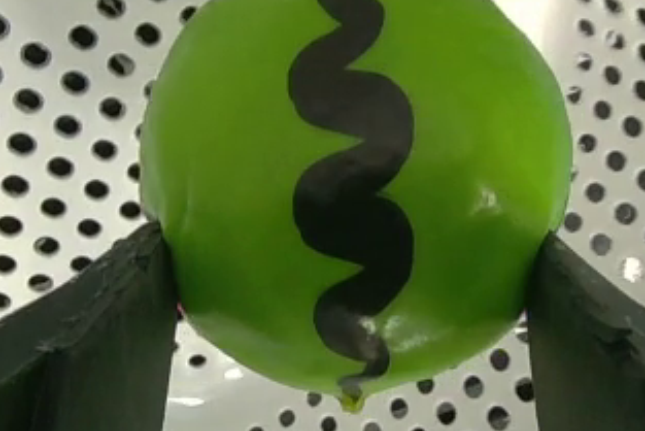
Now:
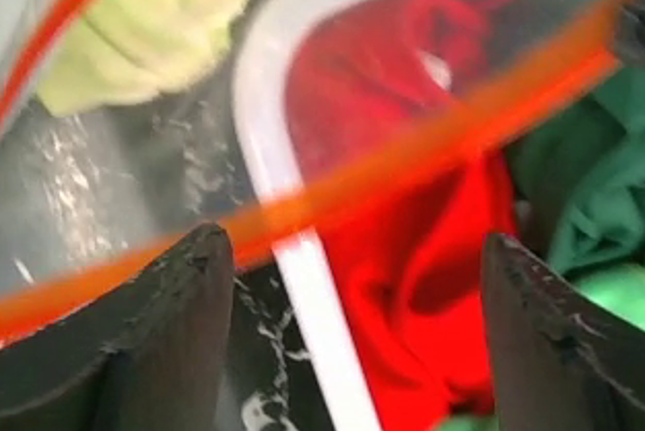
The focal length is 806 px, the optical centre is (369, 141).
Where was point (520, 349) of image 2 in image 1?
on the gripper
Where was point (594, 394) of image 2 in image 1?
on the gripper
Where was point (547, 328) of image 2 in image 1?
on the gripper
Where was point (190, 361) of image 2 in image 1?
on the gripper
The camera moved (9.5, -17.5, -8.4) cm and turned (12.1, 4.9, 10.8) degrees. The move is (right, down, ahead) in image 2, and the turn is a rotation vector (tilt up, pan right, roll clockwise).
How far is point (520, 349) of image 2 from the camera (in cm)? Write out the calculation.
Match in image 1: it moves with the camera, so can't triangulate
Depth by eye ≈ 11.0 cm
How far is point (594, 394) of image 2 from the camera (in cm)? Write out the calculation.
Match in image 1: it moves with the camera, so can't triangulate
Depth by eye ≈ 7.7 cm
